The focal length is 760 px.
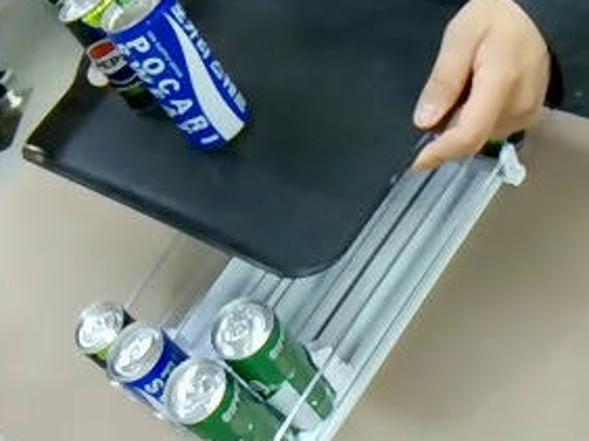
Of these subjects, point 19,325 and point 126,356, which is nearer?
point 126,356

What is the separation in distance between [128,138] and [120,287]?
249 millimetres

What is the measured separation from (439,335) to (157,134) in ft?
0.965

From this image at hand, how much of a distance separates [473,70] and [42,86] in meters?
3.008

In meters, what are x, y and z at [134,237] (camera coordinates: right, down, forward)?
(-0.188, 0.016, 0.879)

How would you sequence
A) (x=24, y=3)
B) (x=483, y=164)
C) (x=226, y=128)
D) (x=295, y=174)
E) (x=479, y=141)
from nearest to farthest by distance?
(x=479, y=141) < (x=295, y=174) < (x=226, y=128) < (x=483, y=164) < (x=24, y=3)

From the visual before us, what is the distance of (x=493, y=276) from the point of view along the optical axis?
0.646 metres

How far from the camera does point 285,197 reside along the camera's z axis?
512mm

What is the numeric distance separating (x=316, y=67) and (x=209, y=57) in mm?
96

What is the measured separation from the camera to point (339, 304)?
2.271ft

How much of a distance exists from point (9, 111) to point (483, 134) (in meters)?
2.999

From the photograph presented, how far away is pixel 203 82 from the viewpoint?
53.4cm

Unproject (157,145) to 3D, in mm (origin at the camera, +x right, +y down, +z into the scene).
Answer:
(-113, -63, 618)

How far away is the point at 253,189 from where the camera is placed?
53.3cm

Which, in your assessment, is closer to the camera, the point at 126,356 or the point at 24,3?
the point at 126,356

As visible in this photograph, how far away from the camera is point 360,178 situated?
492mm

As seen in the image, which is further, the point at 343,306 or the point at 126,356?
the point at 343,306

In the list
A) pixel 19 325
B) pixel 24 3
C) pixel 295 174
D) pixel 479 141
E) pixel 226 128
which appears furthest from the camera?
pixel 24 3

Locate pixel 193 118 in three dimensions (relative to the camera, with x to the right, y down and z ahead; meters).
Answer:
(-0.075, -0.075, 0.548)

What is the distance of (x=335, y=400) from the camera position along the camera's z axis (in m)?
0.626

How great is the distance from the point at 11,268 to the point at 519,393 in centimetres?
68.1

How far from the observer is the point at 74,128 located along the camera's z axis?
2.281ft

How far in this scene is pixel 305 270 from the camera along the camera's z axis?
46.1 centimetres
